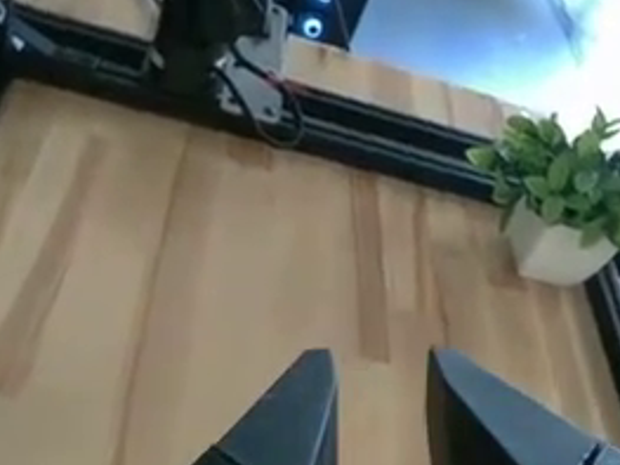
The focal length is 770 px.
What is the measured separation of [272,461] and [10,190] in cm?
49.4

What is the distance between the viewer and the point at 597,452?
0.07m

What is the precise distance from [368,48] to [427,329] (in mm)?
2186

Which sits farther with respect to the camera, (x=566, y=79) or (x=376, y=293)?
(x=566, y=79)

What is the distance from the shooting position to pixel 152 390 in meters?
0.45

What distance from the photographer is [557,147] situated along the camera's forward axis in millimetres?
561

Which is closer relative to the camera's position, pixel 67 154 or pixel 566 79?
pixel 67 154

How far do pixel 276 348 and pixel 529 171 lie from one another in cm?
23.1

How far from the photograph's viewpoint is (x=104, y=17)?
68.9cm

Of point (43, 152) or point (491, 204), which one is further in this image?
point (491, 204)

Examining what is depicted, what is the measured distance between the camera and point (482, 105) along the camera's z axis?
0.80m

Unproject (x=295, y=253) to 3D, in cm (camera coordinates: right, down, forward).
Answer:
(-1.0, 1.6, 56.3)

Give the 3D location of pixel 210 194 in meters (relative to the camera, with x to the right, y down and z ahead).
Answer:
(-0.074, -0.028, 0.580)

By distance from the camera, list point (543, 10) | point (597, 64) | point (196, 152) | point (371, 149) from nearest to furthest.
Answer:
1. point (196, 152)
2. point (371, 149)
3. point (597, 64)
4. point (543, 10)

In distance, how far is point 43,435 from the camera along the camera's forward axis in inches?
15.98

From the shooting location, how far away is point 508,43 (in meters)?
3.02

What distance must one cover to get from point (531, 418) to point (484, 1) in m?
3.41

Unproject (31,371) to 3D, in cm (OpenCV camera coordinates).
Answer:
(-15.6, 7.8, 43.0)

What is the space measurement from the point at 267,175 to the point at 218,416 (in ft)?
0.75

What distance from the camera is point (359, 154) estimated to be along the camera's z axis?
2.144 ft

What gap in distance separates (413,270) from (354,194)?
86mm

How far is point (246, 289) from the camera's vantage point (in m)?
0.52

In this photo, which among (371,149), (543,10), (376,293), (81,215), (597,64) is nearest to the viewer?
(81,215)
